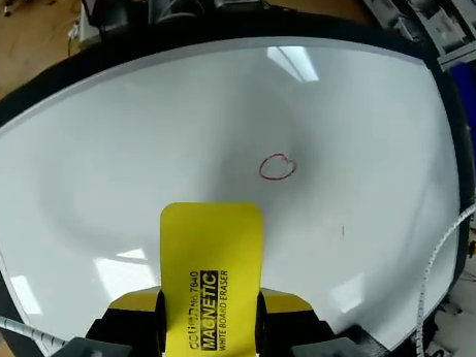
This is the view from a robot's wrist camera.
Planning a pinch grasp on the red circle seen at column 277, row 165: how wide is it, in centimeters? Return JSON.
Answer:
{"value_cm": 2.8}
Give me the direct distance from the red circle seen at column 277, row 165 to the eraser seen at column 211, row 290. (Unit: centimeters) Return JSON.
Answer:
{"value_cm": 15.6}
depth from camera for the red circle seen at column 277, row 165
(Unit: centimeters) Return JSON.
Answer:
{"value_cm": 21.0}
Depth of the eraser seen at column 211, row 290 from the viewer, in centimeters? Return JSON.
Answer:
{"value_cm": 8.8}
